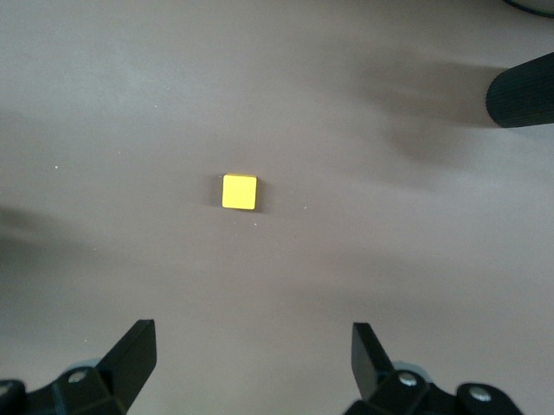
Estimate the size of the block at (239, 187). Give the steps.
True size ≈ 5.1 cm
Edges: (238, 208), (240, 174)
Size in pixels = √((240 − 238)² + (208 − 174)²) = 34 px
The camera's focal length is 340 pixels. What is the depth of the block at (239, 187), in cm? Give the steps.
Depth = focal length × true size / size in pixels = 340 × 5.1 / 34 = 51.0 cm
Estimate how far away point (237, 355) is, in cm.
60.6
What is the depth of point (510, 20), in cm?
53.5
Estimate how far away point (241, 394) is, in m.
0.619
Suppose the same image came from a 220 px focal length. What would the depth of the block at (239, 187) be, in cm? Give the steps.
Depth = focal length × true size / size in pixels = 220 × 5.1 / 34 = 33.0 cm
